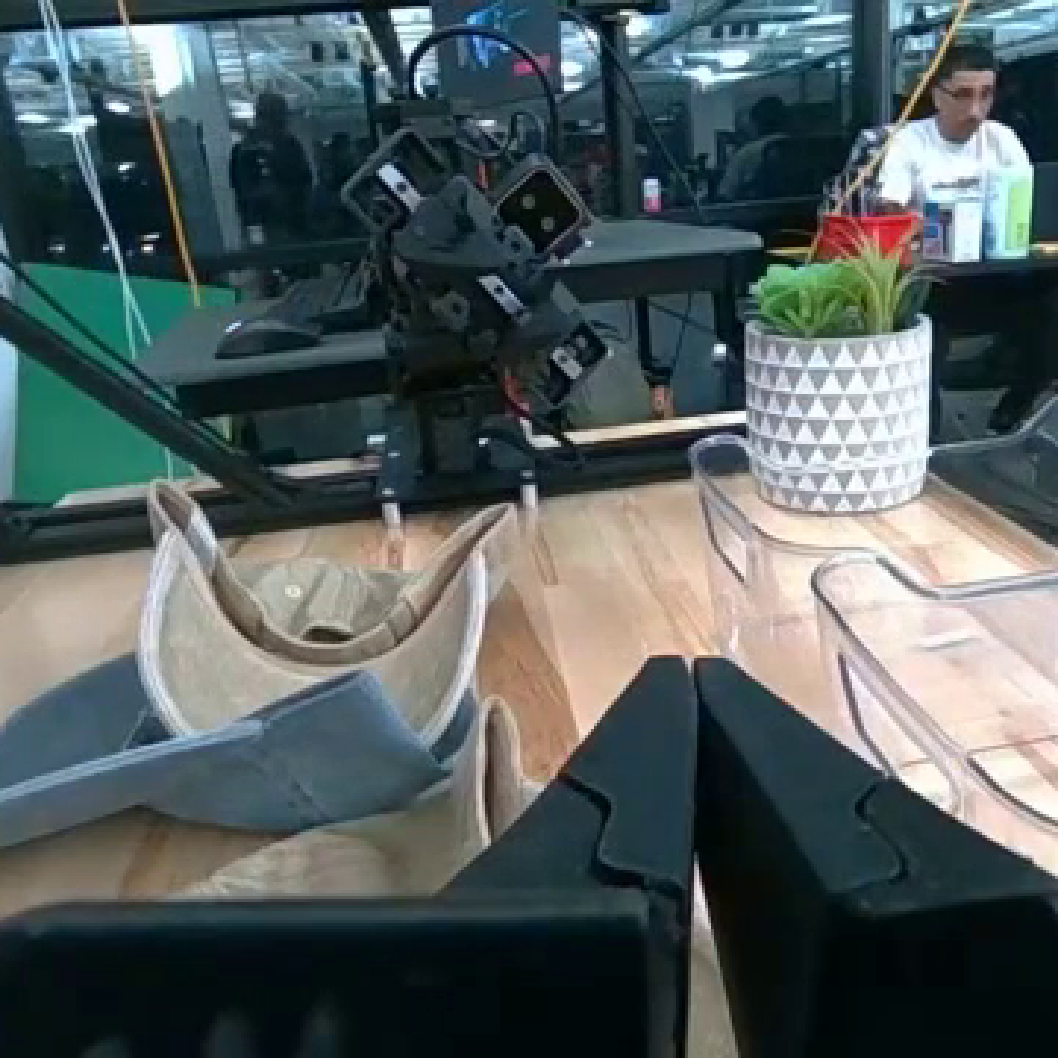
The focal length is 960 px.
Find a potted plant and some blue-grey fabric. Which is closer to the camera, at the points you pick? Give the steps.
Potted plant: pixel (839, 342), depth ≈ 63.2 cm
Blue-grey fabric: pixel (321, 762), depth ≈ 35.0 cm
Depths: 35.0 < 63.2
Closer: blue-grey fabric
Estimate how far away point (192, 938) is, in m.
0.034
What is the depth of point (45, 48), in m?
3.309
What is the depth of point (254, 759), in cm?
35.0
